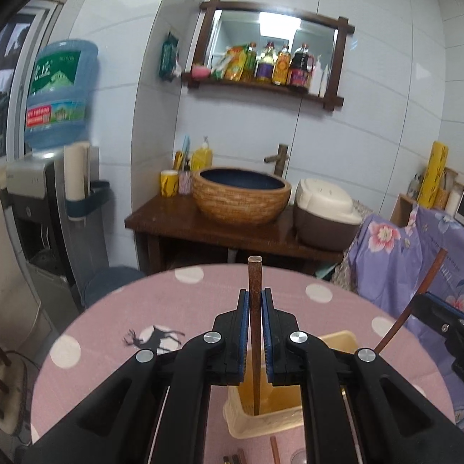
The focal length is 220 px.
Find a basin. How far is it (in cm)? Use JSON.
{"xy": [242, 195], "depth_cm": 67.5}
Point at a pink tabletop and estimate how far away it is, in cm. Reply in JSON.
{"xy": [191, 307], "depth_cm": 41.3}
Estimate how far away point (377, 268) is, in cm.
69.2
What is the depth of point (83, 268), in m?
0.661
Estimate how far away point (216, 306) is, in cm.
42.8
